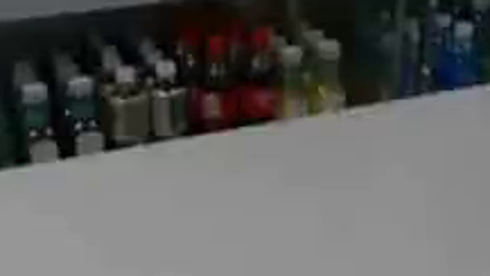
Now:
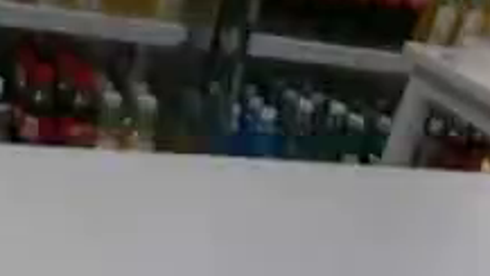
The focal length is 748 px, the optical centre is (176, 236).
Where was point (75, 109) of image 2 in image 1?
[254, 75]
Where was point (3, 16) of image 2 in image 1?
out of view
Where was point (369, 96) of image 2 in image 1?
out of view
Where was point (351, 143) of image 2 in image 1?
out of view
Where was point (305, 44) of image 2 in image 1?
out of view
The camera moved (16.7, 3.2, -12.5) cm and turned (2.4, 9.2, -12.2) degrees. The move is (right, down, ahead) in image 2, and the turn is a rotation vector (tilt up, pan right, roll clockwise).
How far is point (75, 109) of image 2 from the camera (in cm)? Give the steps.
In image 1: (254, 75)
Lens distortion: small
Without the rotation = (254, 75) rotated by (-2.4, -9.2, 12.2) degrees = (163, 115)
Shift in x = 163 - 75 = 88 px
Pixels from centre = 163 - 176 = -13 px
Depth = (focal length * move right - pixels from centre * move ahead) / shift = (748 * 16.7 - (-13) * (-12.5)) / 88 = (12491.6 - 162.5) / 88 = 12329.1 / 88 = 140.1 cm
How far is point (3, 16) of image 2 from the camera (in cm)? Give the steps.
In image 1: out of view, so can't triangulate
Depth by eye ≈ 124.7 cm
